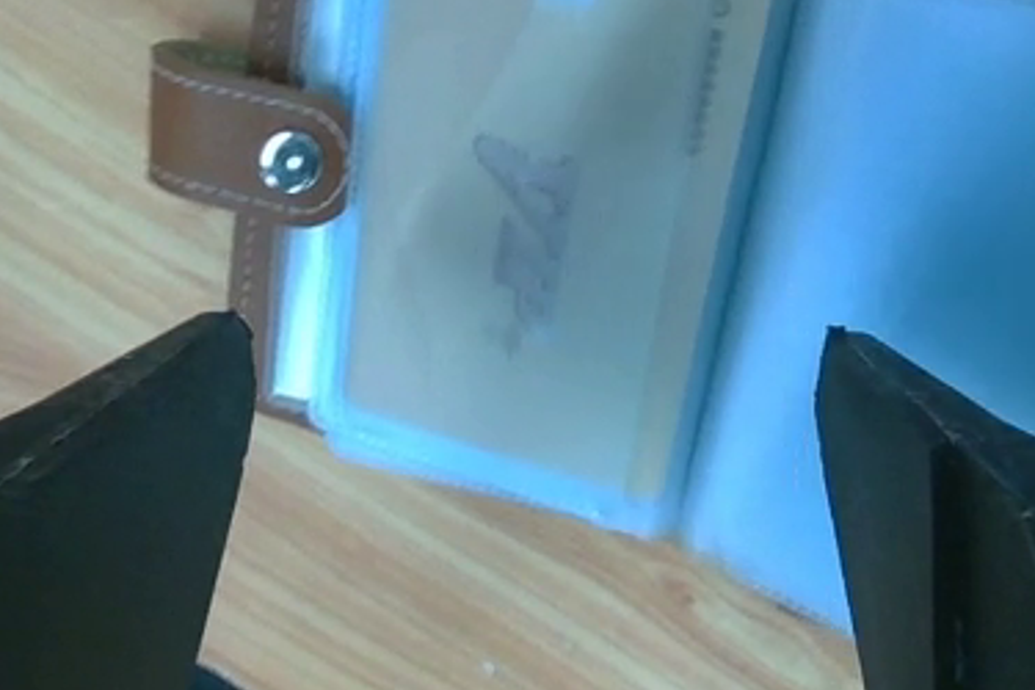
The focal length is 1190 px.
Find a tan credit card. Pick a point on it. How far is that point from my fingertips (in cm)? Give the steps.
Where the fingertips would meet: at (528, 347), depth ≈ 14.9 cm
Tan credit card: at (575, 9), depth ≈ 16.3 cm
Forward = object depth - fingertip depth = 16.3 - 14.9 = 1.4 cm
Right of the fingertips ≈ 0.6 cm
Down from the fingertips ≈ -4.4 cm
Distance = √(forward² + right² + down²) = √(1.4² + 0.6² + (-4.4)²) = 4.7 cm
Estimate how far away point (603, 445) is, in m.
0.180
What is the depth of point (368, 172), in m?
0.179
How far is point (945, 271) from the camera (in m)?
0.151
